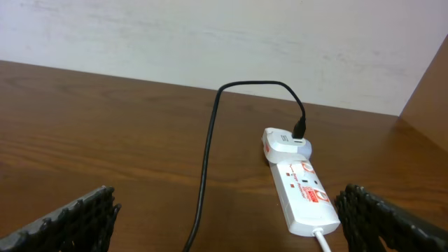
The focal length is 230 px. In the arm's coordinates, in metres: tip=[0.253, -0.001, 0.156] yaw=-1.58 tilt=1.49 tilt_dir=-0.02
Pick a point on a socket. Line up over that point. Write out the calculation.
Socket: pixel (302, 190)
Where the gripper would land: below the image
Gap right in the image ≈ 0.128 m
Gap up in the image ≈ 0.161 m
Image right, in the arm's axes = (cos(yaw), sin(yaw)) = (cos(-1.58), sin(-1.58)) = (-0.009, -1.000)
Image up, in the arm's axes = (-sin(yaw), cos(yaw)) = (1.000, -0.009)
Move = gap right * image right + gap up * image up = 0.128 * (-0.009, -1.000) + 0.161 * (1.000, -0.009) = (0.160, -0.129) m
Goal = tip + move = (0.253, -0.001) + (0.160, -0.129) = (0.413, -0.130) m
Distance to move = sqrt(0.160^2 + (-0.129)^2) = 0.206 m
Lined up already (within 0.02 m)? 0.206 >= 0.02, so no
